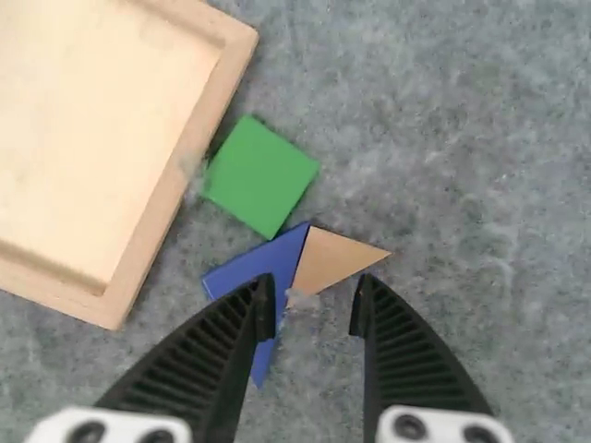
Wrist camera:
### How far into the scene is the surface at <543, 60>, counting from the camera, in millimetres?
about 191 millimeters

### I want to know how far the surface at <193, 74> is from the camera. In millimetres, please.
about 164 millimeters

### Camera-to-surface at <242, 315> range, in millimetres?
about 116 millimeters

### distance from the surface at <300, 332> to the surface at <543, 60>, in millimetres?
about 164 millimeters

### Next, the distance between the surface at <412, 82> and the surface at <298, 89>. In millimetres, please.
about 49 millimeters

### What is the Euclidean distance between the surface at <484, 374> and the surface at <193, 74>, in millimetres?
about 176 millimeters

